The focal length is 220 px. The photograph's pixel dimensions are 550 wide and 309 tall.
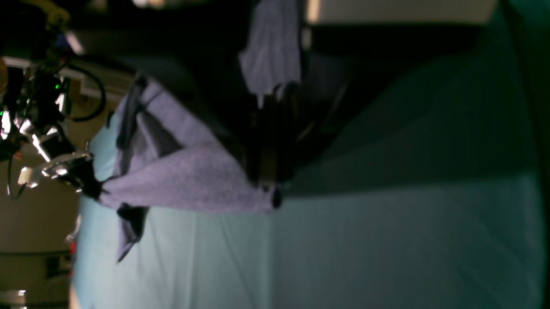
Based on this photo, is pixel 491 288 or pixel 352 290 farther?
pixel 352 290

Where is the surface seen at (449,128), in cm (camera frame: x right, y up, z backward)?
(8.7, 1.2, -11.5)

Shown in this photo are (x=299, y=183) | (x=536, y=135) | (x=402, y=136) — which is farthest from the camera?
(x=299, y=183)

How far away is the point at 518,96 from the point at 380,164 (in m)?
0.065

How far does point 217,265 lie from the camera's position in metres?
0.246

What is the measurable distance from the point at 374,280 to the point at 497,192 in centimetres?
7.8

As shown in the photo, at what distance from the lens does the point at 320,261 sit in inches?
6.32

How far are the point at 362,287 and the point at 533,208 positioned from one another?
0.307 ft

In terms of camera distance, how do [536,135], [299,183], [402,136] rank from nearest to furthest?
[536,135]
[402,136]
[299,183]

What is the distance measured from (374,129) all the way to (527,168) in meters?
0.067

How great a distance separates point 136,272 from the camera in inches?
15.89

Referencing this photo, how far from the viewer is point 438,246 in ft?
0.375

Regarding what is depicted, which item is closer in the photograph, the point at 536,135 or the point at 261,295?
the point at 536,135

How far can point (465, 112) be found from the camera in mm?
111

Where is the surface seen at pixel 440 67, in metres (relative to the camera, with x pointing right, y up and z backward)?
(0.087, 0.045, -0.120)

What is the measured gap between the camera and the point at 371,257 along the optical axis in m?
0.137

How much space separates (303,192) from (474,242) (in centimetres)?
10.0

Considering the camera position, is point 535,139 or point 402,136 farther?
point 402,136

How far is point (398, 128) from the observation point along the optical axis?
0.432ft

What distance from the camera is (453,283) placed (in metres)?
0.108

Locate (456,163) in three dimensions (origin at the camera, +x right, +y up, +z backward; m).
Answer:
(0.088, -0.005, -0.112)

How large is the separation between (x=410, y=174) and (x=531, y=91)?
60 millimetres

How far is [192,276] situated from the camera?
0.904 feet
